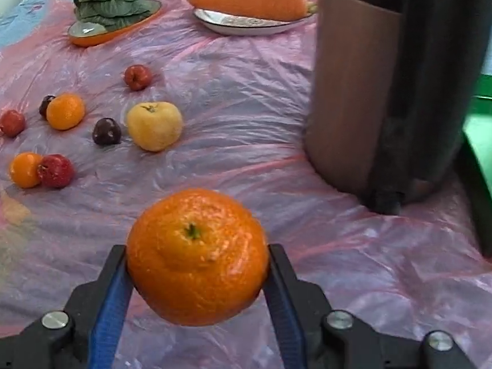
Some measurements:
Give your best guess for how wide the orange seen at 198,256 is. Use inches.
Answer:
About 1.6 inches.
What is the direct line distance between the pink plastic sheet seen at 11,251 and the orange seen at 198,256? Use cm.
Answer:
About 24.2 centimetres.
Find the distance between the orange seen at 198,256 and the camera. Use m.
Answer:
About 0.093 metres.
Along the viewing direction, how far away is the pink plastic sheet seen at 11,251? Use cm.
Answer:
About 26.7 centimetres.
